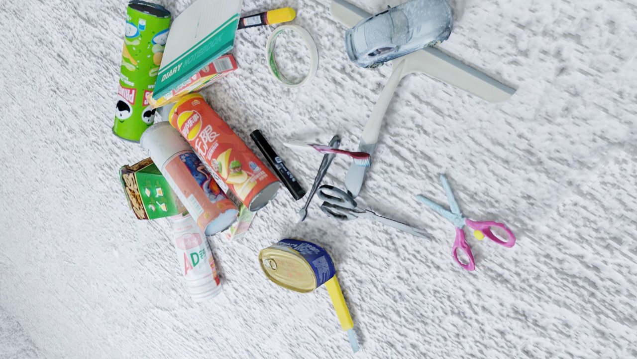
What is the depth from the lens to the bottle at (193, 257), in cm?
94.6
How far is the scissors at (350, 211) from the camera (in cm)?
63.7
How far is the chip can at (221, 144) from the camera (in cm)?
75.0
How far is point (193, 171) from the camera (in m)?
0.750
